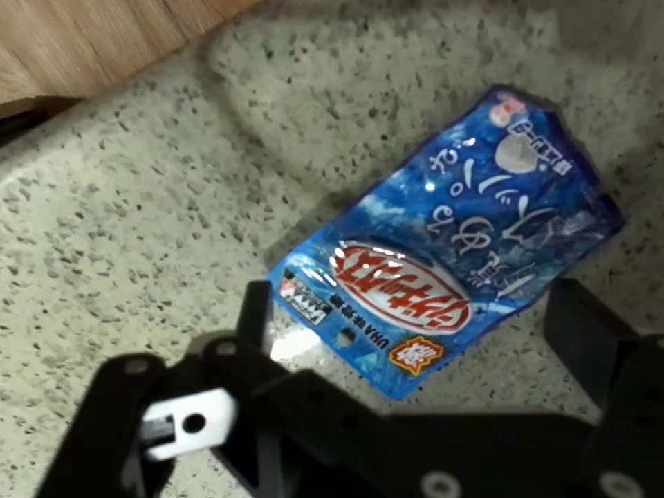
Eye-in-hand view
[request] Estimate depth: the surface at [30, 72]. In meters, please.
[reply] 0.885 meters
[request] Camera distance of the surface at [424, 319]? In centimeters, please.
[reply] 20.2 centimeters
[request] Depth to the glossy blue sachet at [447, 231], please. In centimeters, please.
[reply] 18.9 centimeters
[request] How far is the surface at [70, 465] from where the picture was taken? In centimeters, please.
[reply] 8.0 centimeters
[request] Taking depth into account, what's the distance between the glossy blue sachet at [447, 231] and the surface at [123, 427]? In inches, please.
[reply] 5.3 inches
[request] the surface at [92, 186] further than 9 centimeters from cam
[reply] Yes
